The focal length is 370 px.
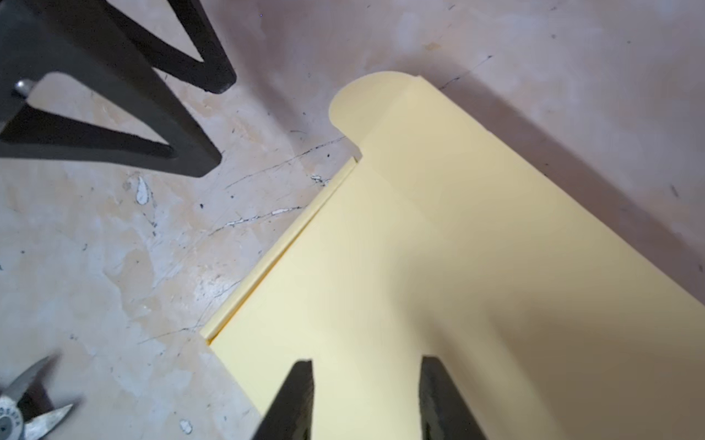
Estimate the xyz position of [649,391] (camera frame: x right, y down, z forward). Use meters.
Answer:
(0.099, 0.053, 0.127)

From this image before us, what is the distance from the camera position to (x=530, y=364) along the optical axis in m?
0.136

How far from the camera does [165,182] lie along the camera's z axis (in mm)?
226

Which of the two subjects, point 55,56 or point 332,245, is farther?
point 332,245

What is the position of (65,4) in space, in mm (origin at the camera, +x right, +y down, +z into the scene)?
(-73, -52, 91)

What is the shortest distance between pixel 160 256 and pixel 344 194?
0.429ft

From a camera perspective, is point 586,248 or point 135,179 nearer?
point 586,248

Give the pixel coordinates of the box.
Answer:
(455,264)

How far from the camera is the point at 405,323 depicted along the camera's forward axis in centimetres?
14.8

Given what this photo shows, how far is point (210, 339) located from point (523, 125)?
0.180 m

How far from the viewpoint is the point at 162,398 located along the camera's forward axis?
215 millimetres

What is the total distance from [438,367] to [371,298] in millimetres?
60

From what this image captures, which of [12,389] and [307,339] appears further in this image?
[12,389]

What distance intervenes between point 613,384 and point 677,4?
0.183 m

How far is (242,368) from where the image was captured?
163 millimetres

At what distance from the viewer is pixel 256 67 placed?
0.221 metres

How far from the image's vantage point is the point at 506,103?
191mm

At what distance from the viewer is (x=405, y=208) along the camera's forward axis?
0.492 ft
